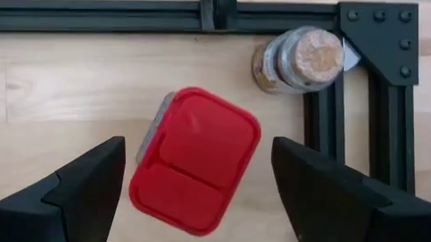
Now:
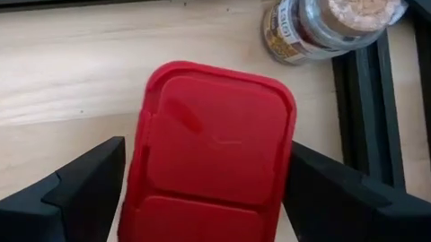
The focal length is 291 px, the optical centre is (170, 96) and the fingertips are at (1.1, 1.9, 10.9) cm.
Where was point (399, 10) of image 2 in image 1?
[353, 60]
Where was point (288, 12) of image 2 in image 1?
[270, 59]
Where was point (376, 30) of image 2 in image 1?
[326, 81]
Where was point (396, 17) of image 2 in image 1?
[350, 66]
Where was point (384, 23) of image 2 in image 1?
[332, 77]
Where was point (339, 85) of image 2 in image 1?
[306, 111]
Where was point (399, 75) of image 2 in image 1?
[351, 107]
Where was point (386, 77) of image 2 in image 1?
[339, 108]
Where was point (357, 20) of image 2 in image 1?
[314, 73]
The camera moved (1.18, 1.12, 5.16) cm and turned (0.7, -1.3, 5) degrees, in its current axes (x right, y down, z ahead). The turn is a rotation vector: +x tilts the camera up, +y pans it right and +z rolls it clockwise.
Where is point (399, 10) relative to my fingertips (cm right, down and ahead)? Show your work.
Match in image 1: (353, 60)
Lens distortion: small
With the camera's turn undone = (353, 60) rotated by (-0.7, 1.3, -5) degrees = (358, 47)
Shift in x = 358 − 399 = -41 px
Pixels from centre = 358 − 170 = 188 px
Depth = (focal length × move right − pixels from centre × move ahead) ÷ shift = (291 × 1.18 − 188 × 5.16) ÷ (-41) = (343.38 − 970.08) ÷ (-41) = -626.7 ÷ (-41) = 15.3 cm
Right of the camera ≈ 12.2 cm
Down from the camera ≈ -4.6 cm
From the fingertips = (right, down, depth) − fingertips = (12.2, -4.6, 15.3) − (1.1, 1.9, 10.9) = (11.1, -6.5, 4.4) cm
Between the fingers? no
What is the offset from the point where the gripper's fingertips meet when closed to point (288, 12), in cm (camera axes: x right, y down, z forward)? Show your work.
Match in image 1: (270, 59)
Lens distortion: small
With the camera's turn undone = (270, 59) rotated by (-0.7, 1.3, -5) degrees = (274, 53)
Shift in y = 53 − 12 = 41 px
Pixels from centre = 53 − 96 = -43 px
Depth = (focal length × move down − pixels from centre × move ahead) ÷ shift = (291 × 1.12 − (-43) × 5.16) ÷ 41 = (325.92 − (-221.88)) ÷ 41 = 547.8 ÷ 41 = 13.4 cm
Right of the camera = (x − centre x) × depth ÷ focal length = (288 − 170) × 13.4 ÷ 291 = 5.4 cm
Down from the camera = (y − centre y) × depth ÷ focal length = (12 − 96) × 13.4 ÷ 291 = -3.9 cm
From the fingertips = (right, down, depth) − fingertips = (5.4, -3.9, 13.4) − (1.1, 1.9, 10.9) = (4.3, -5.8, 2.5) cm
Between the fingers? no
